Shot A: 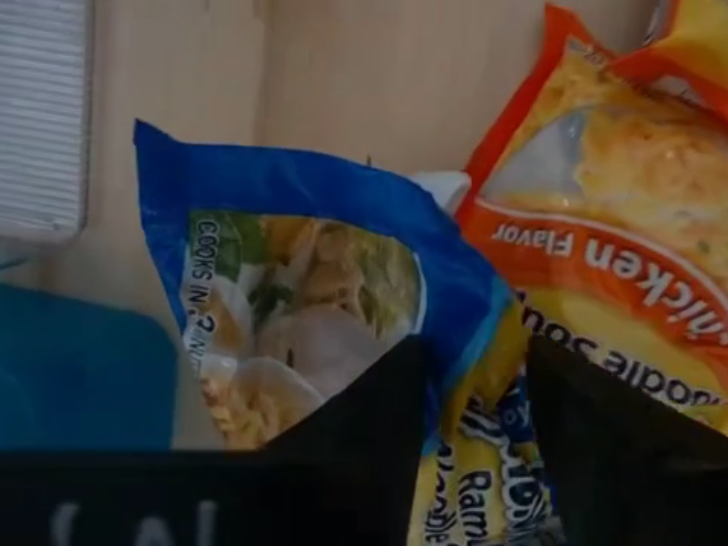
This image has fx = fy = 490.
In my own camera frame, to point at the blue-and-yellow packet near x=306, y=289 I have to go up.
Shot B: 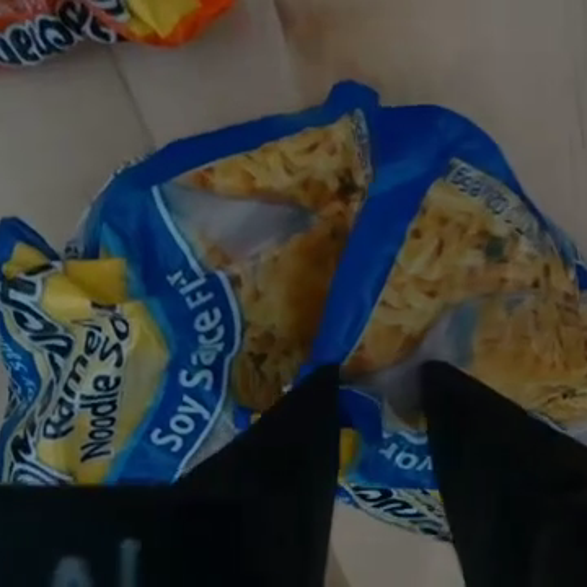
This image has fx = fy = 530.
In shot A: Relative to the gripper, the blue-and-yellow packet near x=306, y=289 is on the left.
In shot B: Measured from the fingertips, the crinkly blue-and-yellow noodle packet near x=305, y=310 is one inch away.
